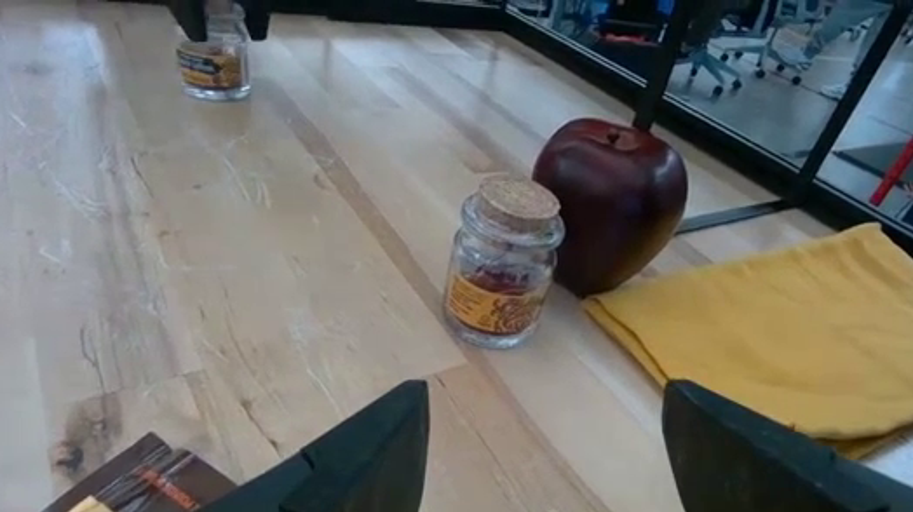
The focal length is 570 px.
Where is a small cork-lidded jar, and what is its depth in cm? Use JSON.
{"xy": [511, 232], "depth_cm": 20.2}
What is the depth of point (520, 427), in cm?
19.9
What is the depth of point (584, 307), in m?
0.26
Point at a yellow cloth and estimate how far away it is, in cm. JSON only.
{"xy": [818, 330], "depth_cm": 27.8}
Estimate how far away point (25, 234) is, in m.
0.22
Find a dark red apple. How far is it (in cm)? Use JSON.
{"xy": [612, 171], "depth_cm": 22.4}
